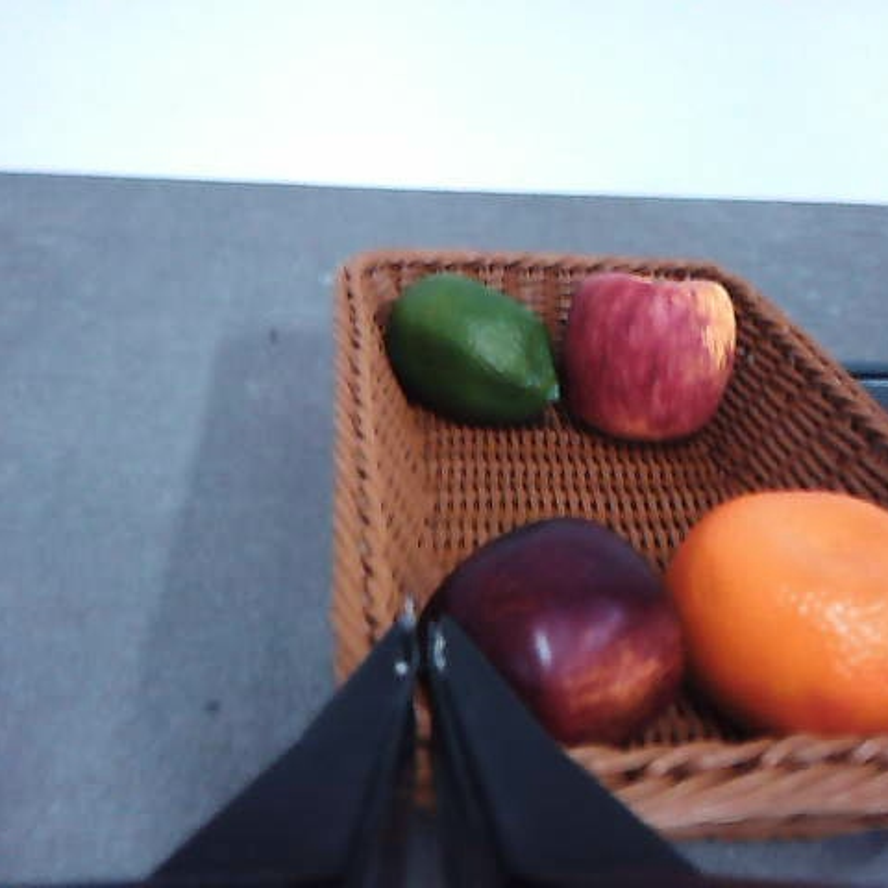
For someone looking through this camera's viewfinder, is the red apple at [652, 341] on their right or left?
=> right
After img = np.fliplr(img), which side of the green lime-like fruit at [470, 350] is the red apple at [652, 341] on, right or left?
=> left
